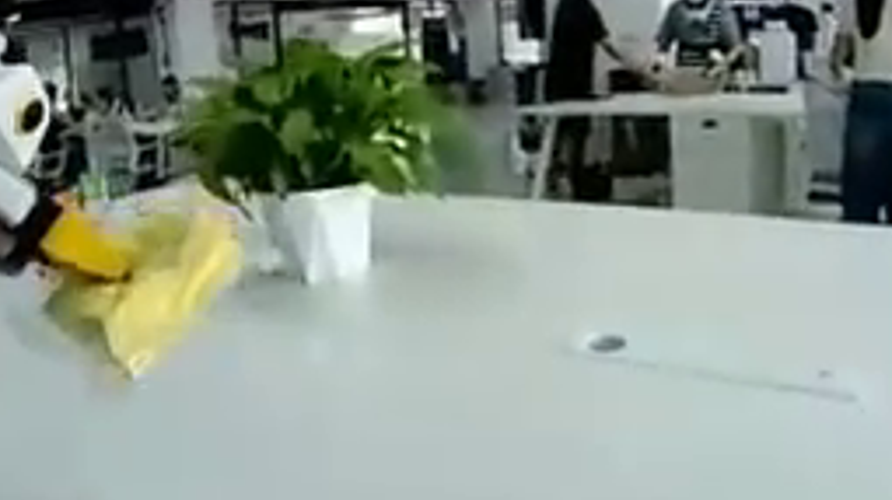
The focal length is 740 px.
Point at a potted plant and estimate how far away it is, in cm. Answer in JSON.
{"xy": [323, 131], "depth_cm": 91.7}
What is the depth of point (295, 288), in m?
0.99
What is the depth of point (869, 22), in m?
2.42
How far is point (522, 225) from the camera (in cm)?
130.7
